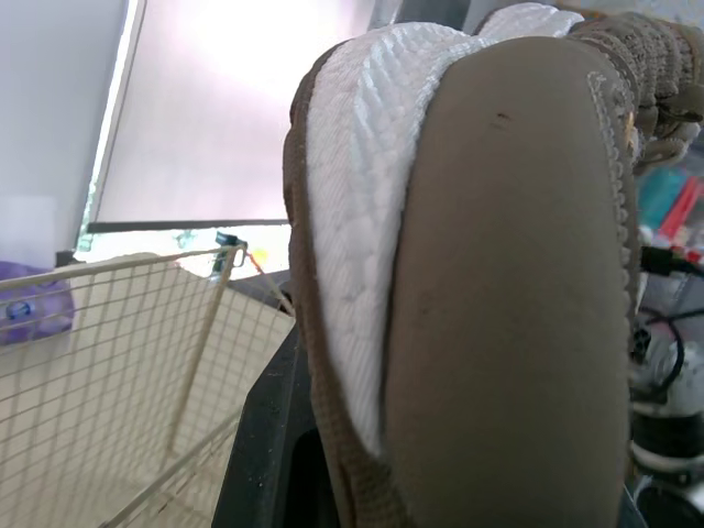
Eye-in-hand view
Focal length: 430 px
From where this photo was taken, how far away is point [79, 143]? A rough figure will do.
around 857 millimeters
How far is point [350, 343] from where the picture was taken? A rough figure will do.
around 63 millimeters
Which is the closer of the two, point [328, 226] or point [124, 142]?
point [328, 226]
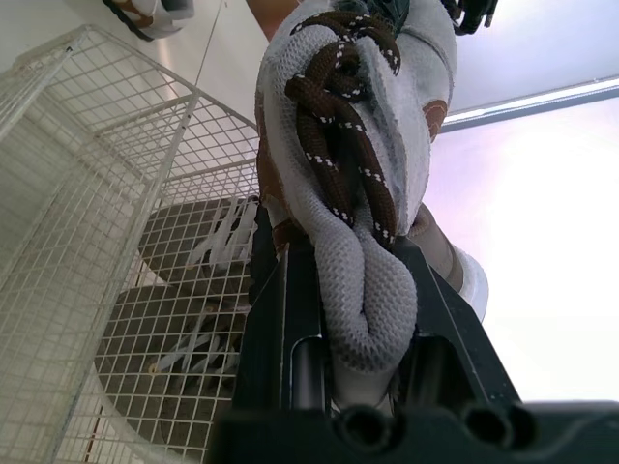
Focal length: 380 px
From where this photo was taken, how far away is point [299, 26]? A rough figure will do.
around 75 millimeters
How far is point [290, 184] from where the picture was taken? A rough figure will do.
around 70 millimeters
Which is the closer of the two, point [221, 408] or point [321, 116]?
point [321, 116]
